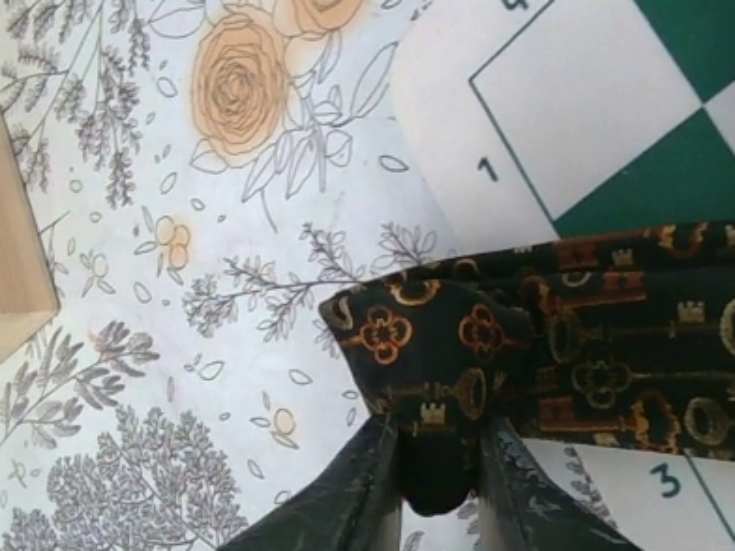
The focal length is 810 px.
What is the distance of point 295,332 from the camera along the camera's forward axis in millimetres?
217

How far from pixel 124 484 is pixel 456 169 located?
0.536 ft

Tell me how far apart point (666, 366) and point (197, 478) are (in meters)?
0.156

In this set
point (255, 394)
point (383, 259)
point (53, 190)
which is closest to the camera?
point (383, 259)

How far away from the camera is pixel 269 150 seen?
0.725 feet

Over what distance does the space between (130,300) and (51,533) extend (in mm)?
103

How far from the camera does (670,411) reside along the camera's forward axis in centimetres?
13.8

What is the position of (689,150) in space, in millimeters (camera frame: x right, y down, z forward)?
(60, -23, 146)

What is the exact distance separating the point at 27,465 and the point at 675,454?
250 mm

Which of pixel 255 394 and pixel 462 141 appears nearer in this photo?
pixel 462 141

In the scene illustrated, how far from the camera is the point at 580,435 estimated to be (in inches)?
5.94

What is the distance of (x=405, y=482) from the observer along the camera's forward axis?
0.133 m

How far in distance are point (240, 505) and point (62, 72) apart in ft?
0.515

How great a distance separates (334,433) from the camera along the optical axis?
208mm

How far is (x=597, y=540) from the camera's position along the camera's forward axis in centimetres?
8.3

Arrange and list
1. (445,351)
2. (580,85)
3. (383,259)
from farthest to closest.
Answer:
1. (383,259)
2. (580,85)
3. (445,351)

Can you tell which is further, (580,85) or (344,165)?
(344,165)

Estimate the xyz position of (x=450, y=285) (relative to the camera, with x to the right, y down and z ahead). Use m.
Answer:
(0.014, 0.002, 0.133)

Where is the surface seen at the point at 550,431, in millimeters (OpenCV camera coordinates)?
(36, 31, 155)

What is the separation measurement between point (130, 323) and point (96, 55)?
0.283 feet

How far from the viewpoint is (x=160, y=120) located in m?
0.251

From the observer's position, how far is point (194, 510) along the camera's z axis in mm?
247
